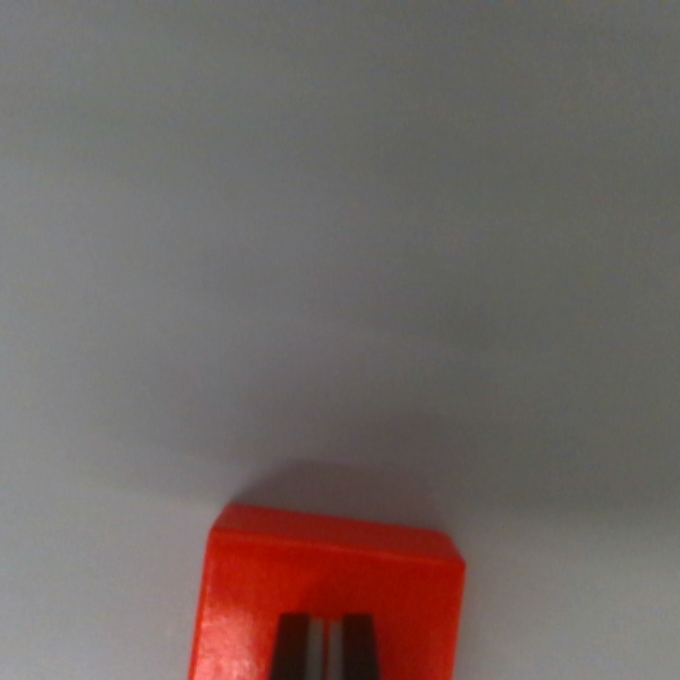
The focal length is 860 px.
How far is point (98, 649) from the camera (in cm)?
16.5
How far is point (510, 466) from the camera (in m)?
0.16
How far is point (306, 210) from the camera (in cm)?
16.2
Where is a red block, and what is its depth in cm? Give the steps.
Position in the image: (330, 588)
Endpoints: (202, 590), (457, 623)
Size in the image = sqrt((457 - 202)^2 + (623 - 590)^2) = 257 px
Physical size ≈ 4.3 cm
Distance = focal length * physical size / size in the image = 860 * 4.3 / 257 = 14.4 cm
